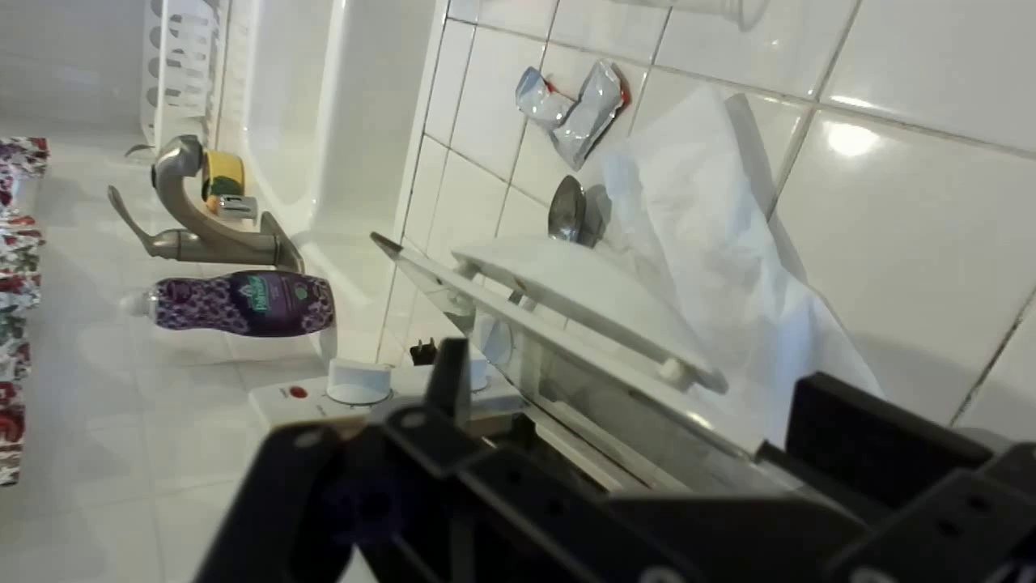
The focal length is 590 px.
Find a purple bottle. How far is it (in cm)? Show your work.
Position in the image: (264, 304)
Edge pixels: (228, 274), (228, 331)
Span in pixels = 331 - 274 = 57 px
Actual span ≈ 7.5 cm
Distance from the camera = focal length × actual span / span in pixels = 590 × 7.5 / 57 = 77.6 cm
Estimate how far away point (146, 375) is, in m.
0.716
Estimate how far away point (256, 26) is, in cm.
120.6
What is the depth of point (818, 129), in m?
0.284
